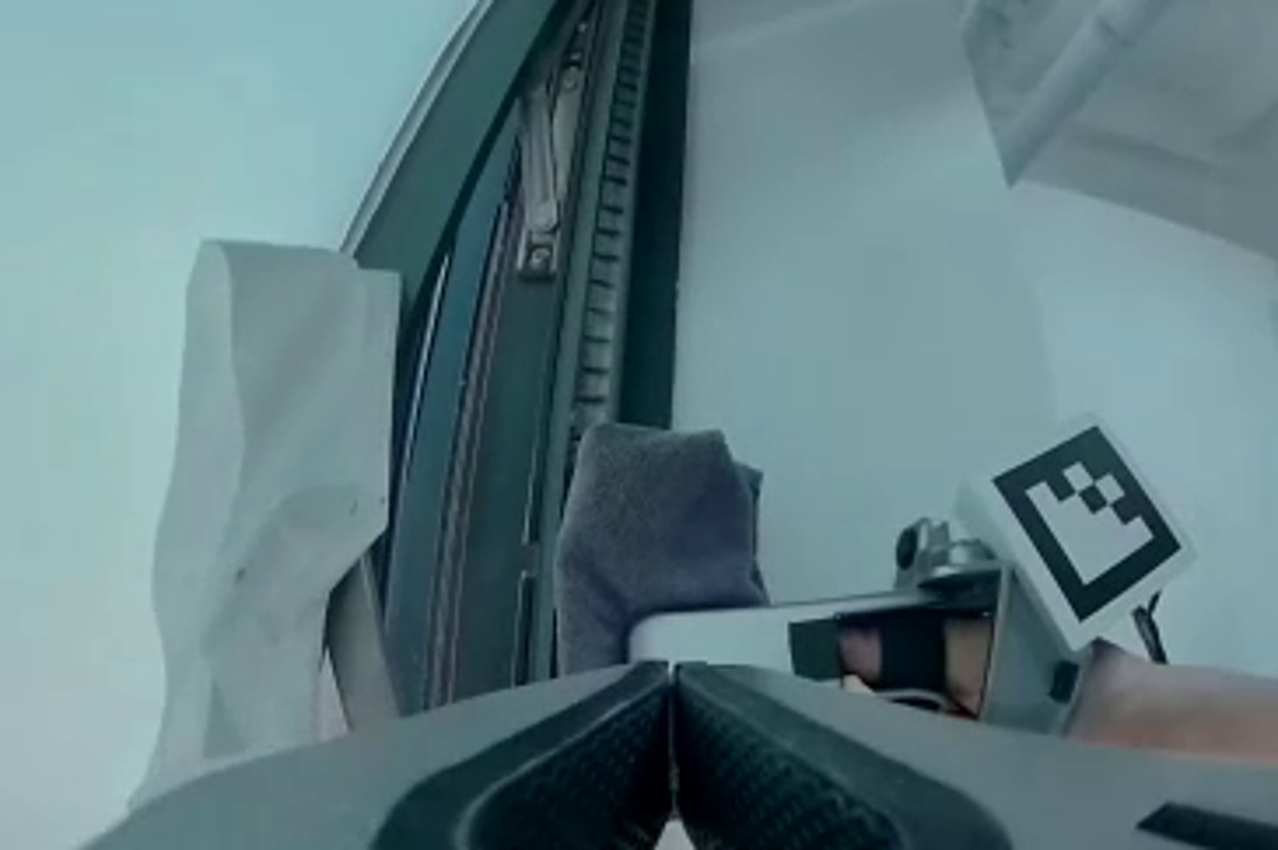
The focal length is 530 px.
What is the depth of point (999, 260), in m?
0.335
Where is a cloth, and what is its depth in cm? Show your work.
Pixel: (660, 515)
Edge pixels: (558, 547), (754, 547)
Apparent size = 754 - 558 = 196 px
Actual size ≈ 7.2 cm
Distance = focal length · actual size / apparent size = 530 · 7.2 / 196 = 19.5 cm
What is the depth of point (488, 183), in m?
0.296
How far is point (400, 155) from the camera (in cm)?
26.0
